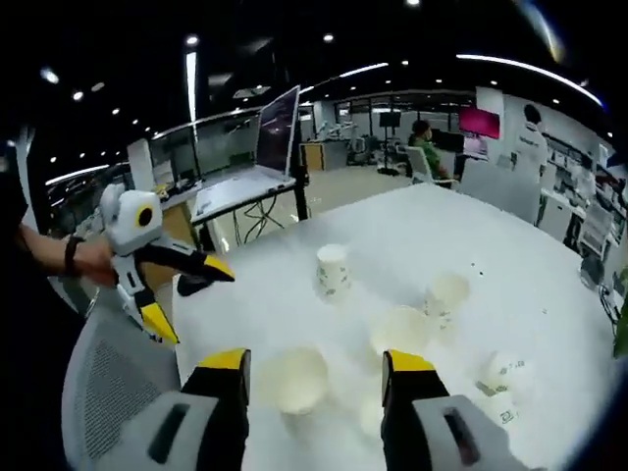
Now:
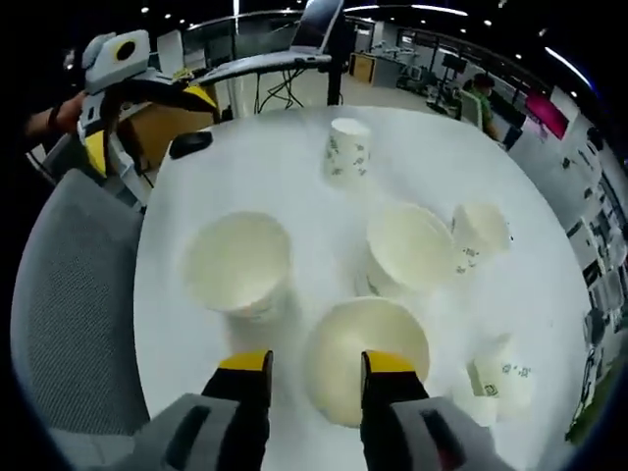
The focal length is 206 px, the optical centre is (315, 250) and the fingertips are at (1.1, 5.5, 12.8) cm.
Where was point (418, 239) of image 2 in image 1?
[404, 327]
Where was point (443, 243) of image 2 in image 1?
[421, 322]
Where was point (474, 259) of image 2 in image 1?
[449, 316]
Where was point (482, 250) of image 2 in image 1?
[451, 309]
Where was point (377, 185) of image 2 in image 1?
[365, 290]
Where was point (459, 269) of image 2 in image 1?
[442, 327]
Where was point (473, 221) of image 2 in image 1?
[438, 295]
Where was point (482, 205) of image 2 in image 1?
[444, 275]
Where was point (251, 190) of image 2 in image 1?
[268, 322]
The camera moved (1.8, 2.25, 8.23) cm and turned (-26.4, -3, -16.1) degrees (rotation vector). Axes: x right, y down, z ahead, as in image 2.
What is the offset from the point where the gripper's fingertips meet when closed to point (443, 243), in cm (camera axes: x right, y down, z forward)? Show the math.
Same point in image 1: (421, 322)
Lens distortion: too large to triangulate
Depth by eye ≈ 13.5 cm
Right of the camera ≈ 9.7 cm
Down from the camera ≈ -0.5 cm
From the fingertips = (right, down, depth) - fingertips = (9.7, -0.5, 13.5) - (1.1, 5.5, 12.8) = (8.6, -6.0, 0.7) cm
Would closing now pinch that exact spot? no
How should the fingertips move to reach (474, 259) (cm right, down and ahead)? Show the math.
Same point in image 1: (449, 316)
Lens distortion: too large to triangulate
Depth by eye ≈ 16.6 cm
Right of the camera ≈ 16.3 cm
Down from the camera ≈ 0.9 cm
From the fingertips = (right, down, depth) - fingertips = (16.3, 0.9, 16.6) - (1.1, 5.5, 12.8) = (15.2, -4.6, 3.8) cm
Would closing now pinch that exact spot? no
